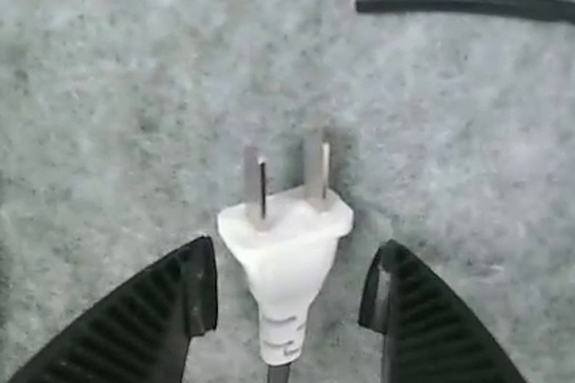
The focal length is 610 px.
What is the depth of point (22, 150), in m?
0.126
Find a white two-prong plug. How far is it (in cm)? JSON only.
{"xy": [284, 234], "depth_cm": 11.1}
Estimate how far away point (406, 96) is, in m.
0.111
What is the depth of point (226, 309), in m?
0.139
